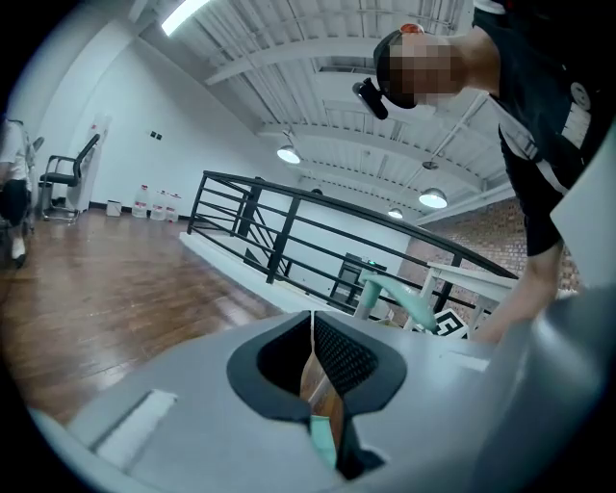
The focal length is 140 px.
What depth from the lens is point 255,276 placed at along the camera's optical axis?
1235 millimetres

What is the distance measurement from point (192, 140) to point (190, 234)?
183.2 centimetres

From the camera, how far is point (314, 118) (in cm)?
241.1

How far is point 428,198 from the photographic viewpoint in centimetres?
202.6

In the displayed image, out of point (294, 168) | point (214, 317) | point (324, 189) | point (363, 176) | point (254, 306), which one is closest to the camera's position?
point (214, 317)

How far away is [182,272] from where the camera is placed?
952 millimetres

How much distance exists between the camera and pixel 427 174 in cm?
273.8

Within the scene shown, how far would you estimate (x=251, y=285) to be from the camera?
1189mm

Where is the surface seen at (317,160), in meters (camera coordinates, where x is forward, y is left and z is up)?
(4.201, -0.242, 2.648)

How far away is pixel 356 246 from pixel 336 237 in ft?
2.931

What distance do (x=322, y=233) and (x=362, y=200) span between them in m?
2.016

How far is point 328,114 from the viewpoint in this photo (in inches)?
85.51

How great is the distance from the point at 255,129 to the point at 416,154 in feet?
11.689

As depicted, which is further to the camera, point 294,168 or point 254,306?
point 294,168

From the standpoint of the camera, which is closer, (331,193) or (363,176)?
(363,176)

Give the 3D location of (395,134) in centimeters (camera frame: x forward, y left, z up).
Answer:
(207.5, -158.2, 203.7)

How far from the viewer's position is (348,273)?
6.299 m
